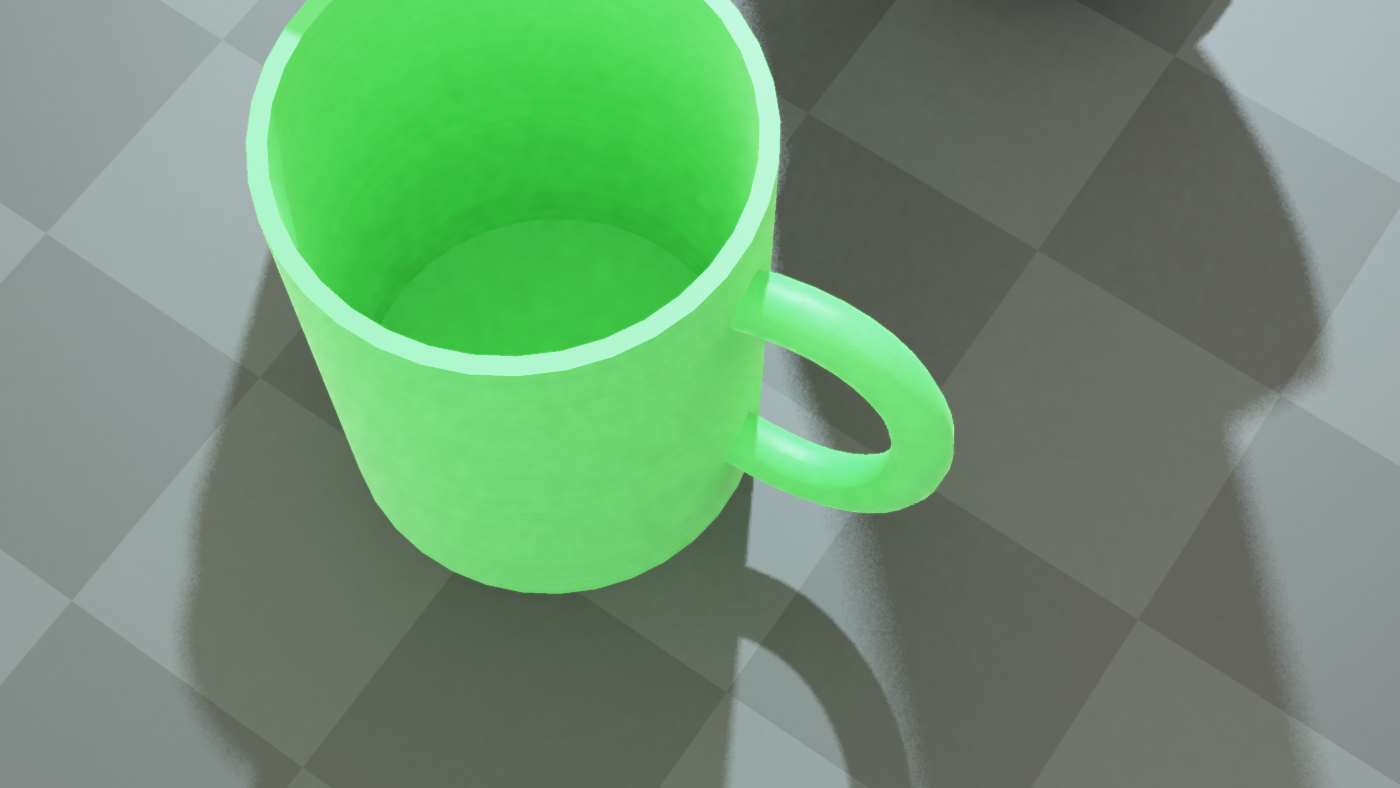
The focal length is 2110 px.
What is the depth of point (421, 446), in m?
0.33
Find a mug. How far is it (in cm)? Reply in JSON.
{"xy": [555, 244], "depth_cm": 40.8}
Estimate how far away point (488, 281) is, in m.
0.41
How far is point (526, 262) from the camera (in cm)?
40.7
